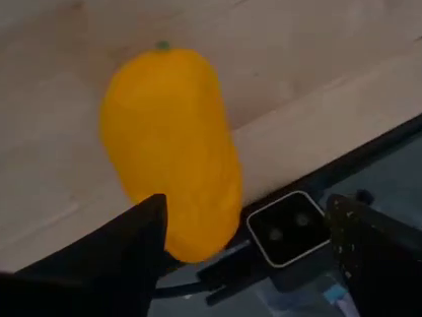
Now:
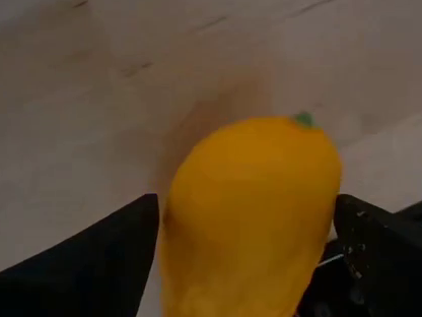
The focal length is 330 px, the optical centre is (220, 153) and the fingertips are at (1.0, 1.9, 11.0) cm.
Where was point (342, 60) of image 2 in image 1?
[271, 38]
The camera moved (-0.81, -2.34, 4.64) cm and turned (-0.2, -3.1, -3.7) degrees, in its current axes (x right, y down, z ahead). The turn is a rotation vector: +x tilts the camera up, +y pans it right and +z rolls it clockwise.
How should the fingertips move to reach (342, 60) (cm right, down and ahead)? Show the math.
In image 1: (271, 38)
Lens distortion: small
Without the rotation = (271, 38) rotated by (0.2, 3.1, 3.7) degrees = (297, 40)
Parallax in x = 297 - 342 = -45 px
Pixels from centre = 297 - 220 = 77 px
Depth = (focal length * move right - pixels from centre * move ahead) / parallax = (330 * (-0.81) - 77 * 4.64) / (-45) = (-267.3 - 357.28) / (-45) = -624.58 / (-45) = 13.9 cm
Right of the camera = (x - centre x) * depth / focal length = (342 - 220) * 13.9 / 330 = 5.1 cm
Down from the camera = (y - centre y) * depth / focal length = (60 - 153) * 13.9 / 330 = -3.9 cm
From the fingertips = (right, down, depth) - fingertips = (5.1, -3.9, 13.9) - (1.0, 1.9, 11.0) = (4.1, -5.8, 2.9) cm
Would the fingertips close on that exact spot? no
